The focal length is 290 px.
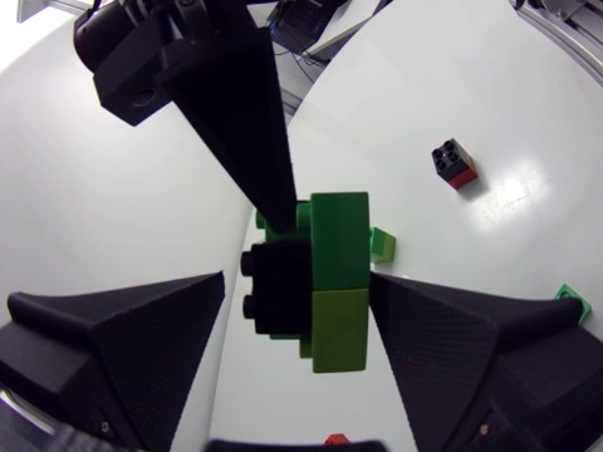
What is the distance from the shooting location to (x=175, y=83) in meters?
0.09

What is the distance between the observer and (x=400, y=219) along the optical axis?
1.126 feet

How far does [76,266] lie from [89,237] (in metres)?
0.09

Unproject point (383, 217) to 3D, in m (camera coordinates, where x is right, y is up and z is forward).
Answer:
(0.110, 0.010, 0.370)

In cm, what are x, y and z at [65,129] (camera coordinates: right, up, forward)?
(-75.2, 29.0, 64.1)

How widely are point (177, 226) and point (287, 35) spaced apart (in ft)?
3.29

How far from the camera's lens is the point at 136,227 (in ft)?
2.32

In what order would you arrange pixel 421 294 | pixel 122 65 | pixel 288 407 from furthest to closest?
pixel 288 407
pixel 122 65
pixel 421 294

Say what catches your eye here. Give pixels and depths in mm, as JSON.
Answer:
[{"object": "black brick", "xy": [275, 291], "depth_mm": 92}, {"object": "lighter green brick", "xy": [341, 329], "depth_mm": 90}]

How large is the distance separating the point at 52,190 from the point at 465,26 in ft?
3.38

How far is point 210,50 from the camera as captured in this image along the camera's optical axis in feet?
0.29

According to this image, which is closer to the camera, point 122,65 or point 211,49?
point 211,49

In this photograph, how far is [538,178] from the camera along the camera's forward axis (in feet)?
0.62

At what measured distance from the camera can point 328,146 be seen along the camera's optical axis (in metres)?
0.60

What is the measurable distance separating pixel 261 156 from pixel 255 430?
509 mm

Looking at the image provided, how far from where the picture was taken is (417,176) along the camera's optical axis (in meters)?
0.34

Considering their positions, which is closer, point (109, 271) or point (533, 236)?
point (533, 236)

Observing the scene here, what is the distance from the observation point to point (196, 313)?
0.09 metres
